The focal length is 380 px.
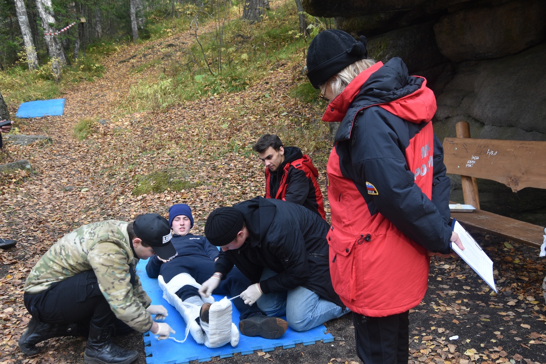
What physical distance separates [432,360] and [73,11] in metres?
24.6

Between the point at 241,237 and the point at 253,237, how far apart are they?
0.10m

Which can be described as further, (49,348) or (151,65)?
(151,65)

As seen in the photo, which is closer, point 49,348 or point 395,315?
point 395,315

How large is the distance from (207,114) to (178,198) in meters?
4.33

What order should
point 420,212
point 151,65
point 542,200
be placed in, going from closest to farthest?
point 420,212 < point 542,200 < point 151,65

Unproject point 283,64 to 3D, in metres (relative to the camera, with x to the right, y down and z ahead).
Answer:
(0.32, -3.54, 11.49)

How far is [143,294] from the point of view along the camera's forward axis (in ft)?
10.00

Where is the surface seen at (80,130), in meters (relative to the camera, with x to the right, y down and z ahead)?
(-5.57, -1.49, 11.03)

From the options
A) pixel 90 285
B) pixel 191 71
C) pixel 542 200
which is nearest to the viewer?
pixel 90 285

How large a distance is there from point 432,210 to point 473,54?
4528 mm

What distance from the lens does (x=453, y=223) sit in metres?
1.93

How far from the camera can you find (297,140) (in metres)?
8.07

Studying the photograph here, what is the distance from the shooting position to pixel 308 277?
3.23 meters

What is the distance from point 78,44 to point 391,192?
2207 centimetres

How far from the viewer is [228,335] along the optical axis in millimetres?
3039

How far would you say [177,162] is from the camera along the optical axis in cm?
798

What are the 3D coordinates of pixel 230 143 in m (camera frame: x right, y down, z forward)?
(-0.95, -0.86, 8.61)

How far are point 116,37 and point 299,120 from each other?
19120mm

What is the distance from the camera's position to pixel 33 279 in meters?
2.81

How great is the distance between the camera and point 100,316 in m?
2.86

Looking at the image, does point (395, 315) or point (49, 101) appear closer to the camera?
point (395, 315)

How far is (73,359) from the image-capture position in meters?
2.98
